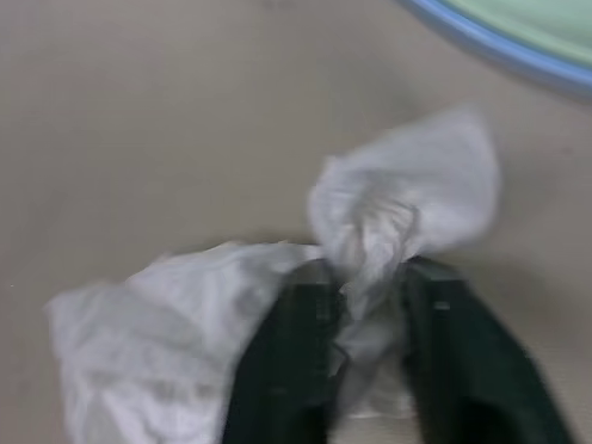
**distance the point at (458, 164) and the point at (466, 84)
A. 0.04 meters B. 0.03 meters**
B

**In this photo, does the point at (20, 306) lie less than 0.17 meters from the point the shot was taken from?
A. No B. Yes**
B

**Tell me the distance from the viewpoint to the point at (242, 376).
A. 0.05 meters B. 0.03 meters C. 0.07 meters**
C

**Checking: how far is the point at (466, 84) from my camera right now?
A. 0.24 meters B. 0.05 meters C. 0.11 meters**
C

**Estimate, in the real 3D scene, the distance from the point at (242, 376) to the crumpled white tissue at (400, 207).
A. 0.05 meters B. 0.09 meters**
A

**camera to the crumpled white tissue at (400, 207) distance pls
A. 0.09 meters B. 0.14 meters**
A

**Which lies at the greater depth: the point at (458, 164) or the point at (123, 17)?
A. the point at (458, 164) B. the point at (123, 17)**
B

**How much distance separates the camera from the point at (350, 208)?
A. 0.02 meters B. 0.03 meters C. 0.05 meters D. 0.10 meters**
D

